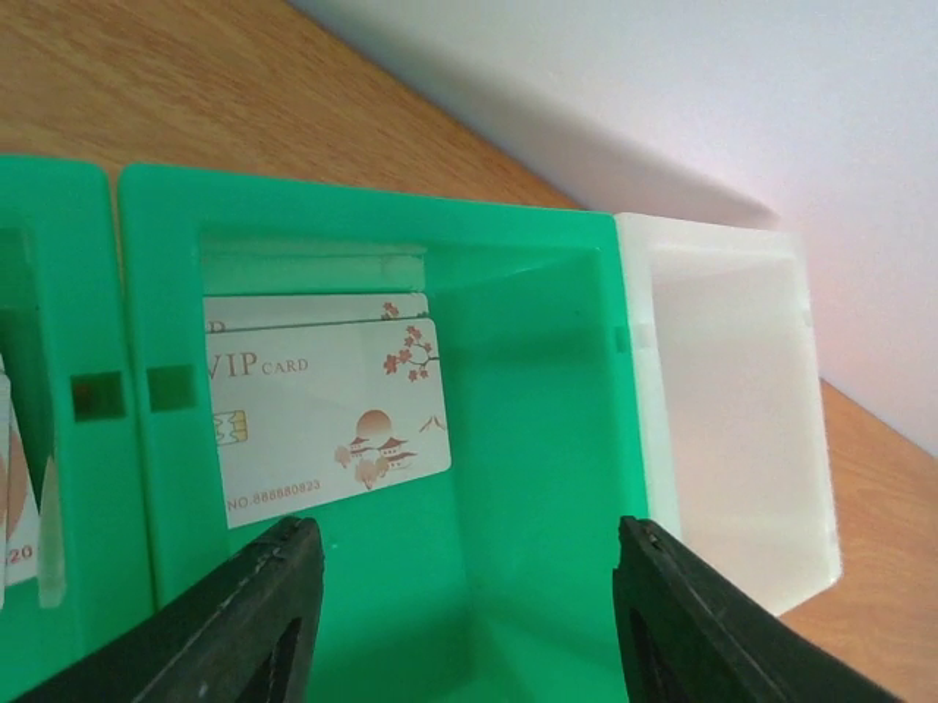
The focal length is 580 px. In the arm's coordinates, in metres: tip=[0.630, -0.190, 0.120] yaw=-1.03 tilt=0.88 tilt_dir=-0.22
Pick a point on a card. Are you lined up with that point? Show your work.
Card: pixel (330, 413)
Where the gripper would land if it went straight down: (267, 497)
Gap right in the image ≈ 0.018 m
Gap up in the image ≈ 0.024 m
Image right, in the arm's axes = (cos(yaw), sin(yaw)) = (cos(-1.03), sin(-1.03)) = (0.515, -0.857)
Image up, in the arm's axes = (-sin(yaw), cos(yaw)) = (0.857, 0.515)
Move = gap right * image right + gap up * image up = 0.018 * (0.515, -0.857) + 0.024 * (0.857, 0.515) = (0.030, -0.003) m
Goal = tip + move = (0.630, -0.190) + (0.030, -0.003) = (0.660, -0.193) m
Length of the move = sqrt(0.030^2 + (-0.003)^2) = 0.030 m
Lined up (within 0.02 m)? 0.030 >= 0.02, so no
